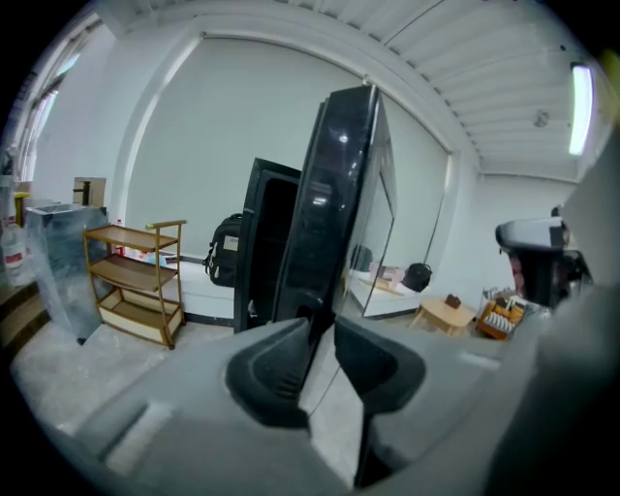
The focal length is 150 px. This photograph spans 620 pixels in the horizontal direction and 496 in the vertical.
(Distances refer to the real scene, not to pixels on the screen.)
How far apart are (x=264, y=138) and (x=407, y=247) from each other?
193.5 cm

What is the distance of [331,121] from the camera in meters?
0.087

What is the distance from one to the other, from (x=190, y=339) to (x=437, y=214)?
310.4cm

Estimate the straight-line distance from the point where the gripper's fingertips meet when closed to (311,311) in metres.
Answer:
0.015

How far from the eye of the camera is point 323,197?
0.314 feet

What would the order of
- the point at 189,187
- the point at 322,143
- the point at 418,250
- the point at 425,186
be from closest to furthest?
1. the point at 322,143
2. the point at 189,187
3. the point at 425,186
4. the point at 418,250

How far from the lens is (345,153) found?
89mm

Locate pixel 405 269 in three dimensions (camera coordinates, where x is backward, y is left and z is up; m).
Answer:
(-1.818, -1.234, -0.308)

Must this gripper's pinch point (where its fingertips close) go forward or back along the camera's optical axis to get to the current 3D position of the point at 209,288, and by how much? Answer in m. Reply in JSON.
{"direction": "forward", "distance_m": 0.744}

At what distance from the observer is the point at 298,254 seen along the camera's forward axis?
0.104 m

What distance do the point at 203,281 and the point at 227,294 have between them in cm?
18.6

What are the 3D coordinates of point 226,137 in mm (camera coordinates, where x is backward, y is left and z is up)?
(-817, 647, 803)

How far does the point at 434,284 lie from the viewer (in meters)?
1.795

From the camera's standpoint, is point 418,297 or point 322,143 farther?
point 418,297

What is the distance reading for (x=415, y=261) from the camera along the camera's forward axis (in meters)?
1.859

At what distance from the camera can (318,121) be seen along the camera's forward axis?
91 millimetres

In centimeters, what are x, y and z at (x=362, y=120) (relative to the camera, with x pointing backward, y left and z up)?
(-8.2, -3.4, 9.0)

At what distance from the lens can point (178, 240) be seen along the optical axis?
0.697 m

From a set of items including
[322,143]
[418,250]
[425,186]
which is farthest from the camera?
[418,250]

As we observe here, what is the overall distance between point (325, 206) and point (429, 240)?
2.467 m

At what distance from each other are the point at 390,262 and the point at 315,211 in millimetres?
1824

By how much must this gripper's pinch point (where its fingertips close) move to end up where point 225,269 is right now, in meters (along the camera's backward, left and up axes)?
(-0.712, 0.568, -0.086)

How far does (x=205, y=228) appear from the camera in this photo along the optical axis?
37.33 inches

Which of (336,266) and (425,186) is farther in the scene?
(425,186)

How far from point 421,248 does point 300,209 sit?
2332 mm

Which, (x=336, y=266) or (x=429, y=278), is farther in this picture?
(x=429, y=278)

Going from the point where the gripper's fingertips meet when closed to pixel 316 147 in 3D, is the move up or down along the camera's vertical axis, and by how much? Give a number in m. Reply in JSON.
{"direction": "up", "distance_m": 0.125}
